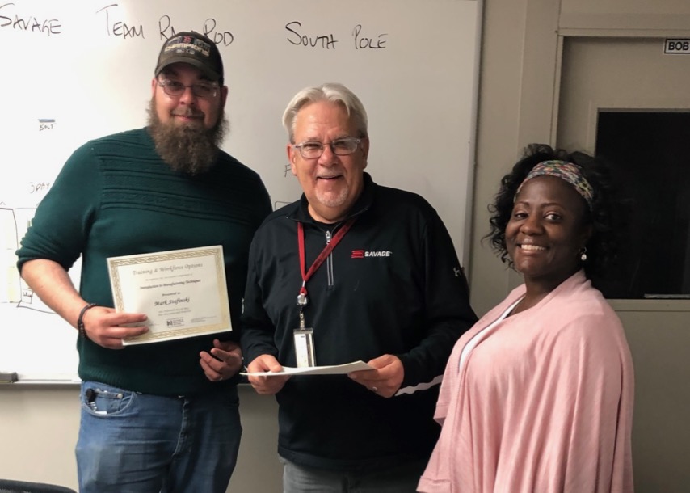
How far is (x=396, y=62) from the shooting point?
2010 mm

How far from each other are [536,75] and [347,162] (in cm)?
99

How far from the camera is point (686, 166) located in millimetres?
2158

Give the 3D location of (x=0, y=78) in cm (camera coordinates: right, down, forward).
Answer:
(-137, -66, 203)

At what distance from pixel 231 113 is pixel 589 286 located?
148 cm

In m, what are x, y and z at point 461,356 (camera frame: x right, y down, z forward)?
(0.31, 0.29, 1.35)

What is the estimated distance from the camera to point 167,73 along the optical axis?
5.51 ft

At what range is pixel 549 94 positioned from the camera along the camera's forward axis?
2.01 metres

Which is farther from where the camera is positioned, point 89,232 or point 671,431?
point 671,431

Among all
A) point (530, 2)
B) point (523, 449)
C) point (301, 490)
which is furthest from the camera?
point (530, 2)

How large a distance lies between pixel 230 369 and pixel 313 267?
0.47 metres

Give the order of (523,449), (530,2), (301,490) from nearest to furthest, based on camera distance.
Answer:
1. (523,449)
2. (301,490)
3. (530,2)

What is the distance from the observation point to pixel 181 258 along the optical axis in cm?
157

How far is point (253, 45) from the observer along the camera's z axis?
6.62ft

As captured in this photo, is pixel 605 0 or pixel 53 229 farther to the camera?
pixel 605 0

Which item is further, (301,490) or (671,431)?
(671,431)

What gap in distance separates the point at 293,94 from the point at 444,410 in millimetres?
1323

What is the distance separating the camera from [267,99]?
205 cm

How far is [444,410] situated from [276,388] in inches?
18.9

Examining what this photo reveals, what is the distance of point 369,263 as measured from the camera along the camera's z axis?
147cm

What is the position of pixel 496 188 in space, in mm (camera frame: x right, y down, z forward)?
(615, -234, 2072)

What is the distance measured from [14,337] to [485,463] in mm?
1945

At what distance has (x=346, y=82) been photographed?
6.66 ft
